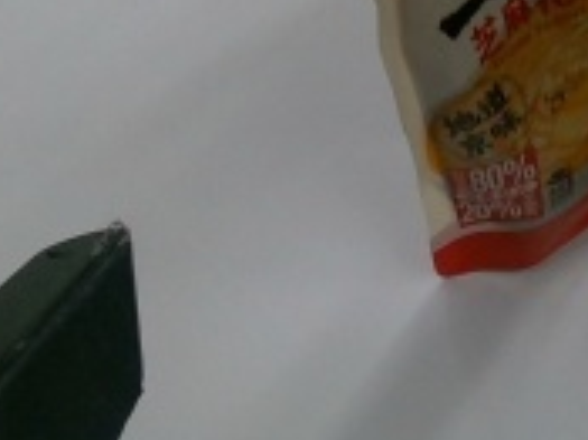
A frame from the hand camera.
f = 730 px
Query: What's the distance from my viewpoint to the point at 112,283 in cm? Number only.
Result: 8.9
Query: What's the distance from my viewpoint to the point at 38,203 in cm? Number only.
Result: 25.8
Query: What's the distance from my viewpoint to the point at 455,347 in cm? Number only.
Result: 20.8
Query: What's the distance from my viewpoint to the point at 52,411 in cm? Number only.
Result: 7.6
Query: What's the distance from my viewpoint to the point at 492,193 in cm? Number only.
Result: 18.8
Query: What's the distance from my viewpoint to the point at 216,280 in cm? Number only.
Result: 23.1
